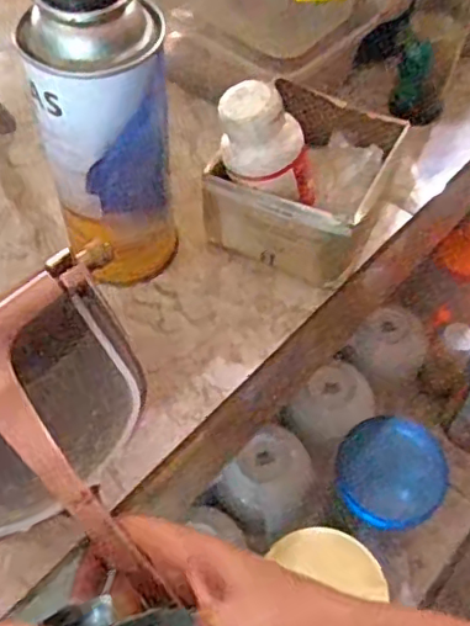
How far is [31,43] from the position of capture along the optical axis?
0.305 m

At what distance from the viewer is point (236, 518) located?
624mm

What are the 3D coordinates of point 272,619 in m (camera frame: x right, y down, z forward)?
(0.016, 0.133, 0.314)

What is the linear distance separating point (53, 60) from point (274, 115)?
113mm

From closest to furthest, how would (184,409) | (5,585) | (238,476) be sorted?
1. (5,585)
2. (184,409)
3. (238,476)

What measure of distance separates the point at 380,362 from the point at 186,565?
42.0 cm

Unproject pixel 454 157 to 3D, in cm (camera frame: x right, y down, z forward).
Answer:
(16.3, -11.6, 50.5)

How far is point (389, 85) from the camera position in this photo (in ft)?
1.670

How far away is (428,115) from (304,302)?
0.644 ft

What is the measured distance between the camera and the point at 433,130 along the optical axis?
51.6cm

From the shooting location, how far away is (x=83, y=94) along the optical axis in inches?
12.31

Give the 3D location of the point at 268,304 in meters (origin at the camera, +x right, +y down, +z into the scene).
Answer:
(0.020, -0.005, 0.423)

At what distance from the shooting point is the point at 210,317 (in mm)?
417

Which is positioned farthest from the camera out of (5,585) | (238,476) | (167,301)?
(238,476)

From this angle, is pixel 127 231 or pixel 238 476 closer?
pixel 127 231

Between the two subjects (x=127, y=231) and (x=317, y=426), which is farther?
(x=317, y=426)

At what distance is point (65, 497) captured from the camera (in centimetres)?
26.2

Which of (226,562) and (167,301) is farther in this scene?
(167,301)

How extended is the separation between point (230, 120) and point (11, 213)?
0.176 meters

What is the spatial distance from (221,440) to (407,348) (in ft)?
1.127

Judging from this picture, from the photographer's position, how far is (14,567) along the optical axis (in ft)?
1.098

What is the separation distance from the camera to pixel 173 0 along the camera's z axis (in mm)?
495

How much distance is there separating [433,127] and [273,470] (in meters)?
0.320
